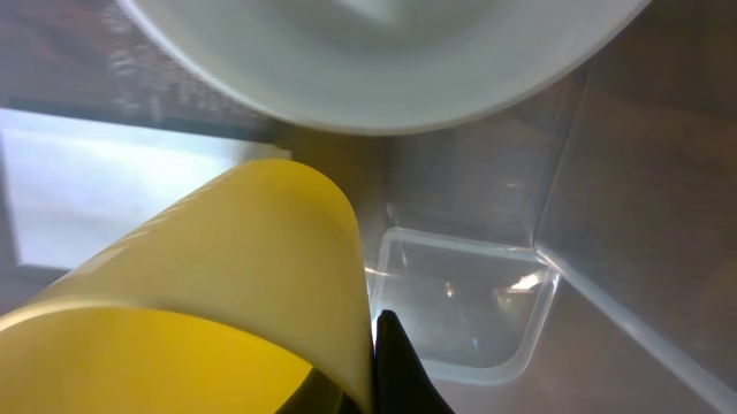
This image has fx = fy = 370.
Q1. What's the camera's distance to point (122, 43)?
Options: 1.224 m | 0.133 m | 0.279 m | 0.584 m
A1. 0.133 m

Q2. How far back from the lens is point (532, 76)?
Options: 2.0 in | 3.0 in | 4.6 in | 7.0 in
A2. 3.0 in

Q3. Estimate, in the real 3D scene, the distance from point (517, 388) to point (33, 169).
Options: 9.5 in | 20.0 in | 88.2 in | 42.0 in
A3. 9.5 in

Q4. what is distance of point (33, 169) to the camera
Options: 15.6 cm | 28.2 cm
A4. 15.6 cm

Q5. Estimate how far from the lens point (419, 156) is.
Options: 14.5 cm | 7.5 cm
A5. 14.5 cm

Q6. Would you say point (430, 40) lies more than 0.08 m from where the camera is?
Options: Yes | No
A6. Yes

